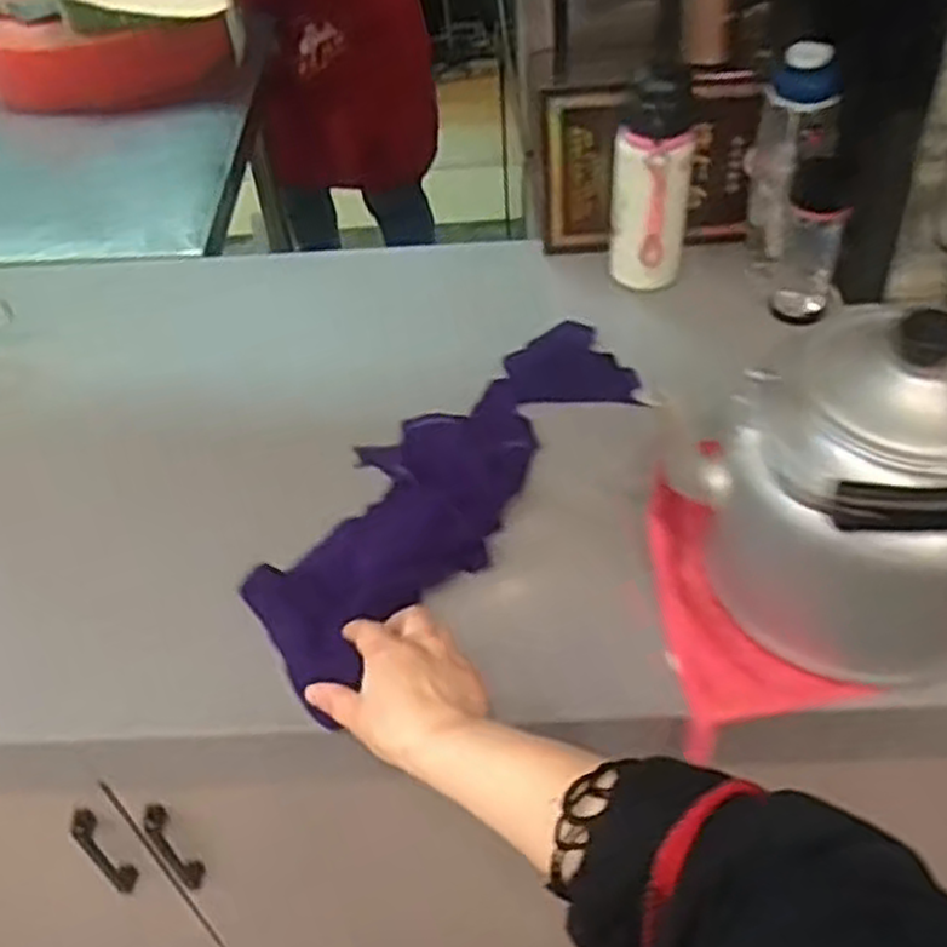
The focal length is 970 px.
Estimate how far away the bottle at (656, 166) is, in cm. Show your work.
Endpoints: (659, 66), (641, 292)
Actual span ≈ 21.5 cm
Span in the image = √((659 − 641)² + (292 − 66)²) = 227 px
Depth = focal length × actual span / span in the image = 970 × 21.5 / 227 = 91.9 cm
